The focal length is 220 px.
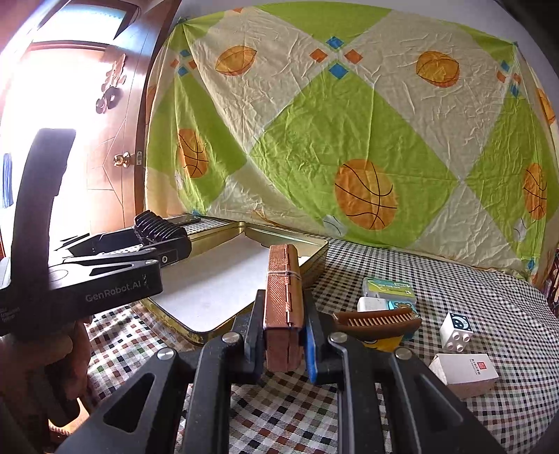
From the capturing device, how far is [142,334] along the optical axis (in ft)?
0.564

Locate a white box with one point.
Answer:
(465, 374)

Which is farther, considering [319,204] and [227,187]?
[227,187]

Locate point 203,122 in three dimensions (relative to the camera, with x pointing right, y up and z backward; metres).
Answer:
(-0.239, 0.358, -0.549)

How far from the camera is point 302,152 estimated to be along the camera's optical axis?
478 mm

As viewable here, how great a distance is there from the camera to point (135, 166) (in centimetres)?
65.0

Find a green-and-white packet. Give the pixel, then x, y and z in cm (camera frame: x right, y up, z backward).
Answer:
(388, 288), at (14.7, -6.6, -26.6)

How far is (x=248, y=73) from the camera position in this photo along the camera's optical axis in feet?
1.495

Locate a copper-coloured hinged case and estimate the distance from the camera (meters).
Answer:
(283, 300), 0.097 meters

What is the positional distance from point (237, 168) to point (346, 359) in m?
0.579

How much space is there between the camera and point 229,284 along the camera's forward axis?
0.288 metres

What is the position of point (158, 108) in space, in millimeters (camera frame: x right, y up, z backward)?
(-439, 469, -565)

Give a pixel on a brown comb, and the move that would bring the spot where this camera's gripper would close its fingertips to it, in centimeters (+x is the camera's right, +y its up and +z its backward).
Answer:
(377, 323), offset (8.4, -3.8, -3.9)

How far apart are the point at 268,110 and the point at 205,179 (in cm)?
27.4

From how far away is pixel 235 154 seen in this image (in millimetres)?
559

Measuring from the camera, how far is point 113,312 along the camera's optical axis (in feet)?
0.615

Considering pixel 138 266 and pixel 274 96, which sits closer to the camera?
pixel 138 266

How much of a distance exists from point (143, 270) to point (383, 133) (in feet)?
1.637

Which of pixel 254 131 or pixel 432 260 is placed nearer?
pixel 432 260

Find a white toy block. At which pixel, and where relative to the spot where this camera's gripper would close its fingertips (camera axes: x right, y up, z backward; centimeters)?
[456, 330], offset (19.3, -6.4, -3.4)

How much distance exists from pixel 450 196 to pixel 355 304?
0.361 metres

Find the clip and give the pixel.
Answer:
(157, 229)

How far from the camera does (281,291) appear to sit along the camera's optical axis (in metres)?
0.103
